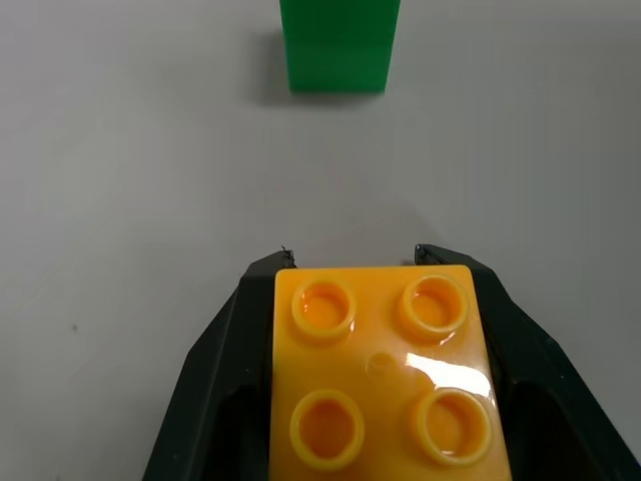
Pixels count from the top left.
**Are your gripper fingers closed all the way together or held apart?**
Held apart, around a block.

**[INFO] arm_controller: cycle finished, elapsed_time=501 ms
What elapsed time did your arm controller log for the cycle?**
501 ms

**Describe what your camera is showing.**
A yellow-orange toy block with four round studs sits between two black gripper fingers over a pale grey surface, with a green block further ahead.

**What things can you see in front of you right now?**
I can see a studded yellow-orange block, a green block, two black gripper fingers and a pale grey surface.

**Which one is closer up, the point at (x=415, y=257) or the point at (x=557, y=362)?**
point at (x=557, y=362)

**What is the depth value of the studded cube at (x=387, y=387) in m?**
0.060

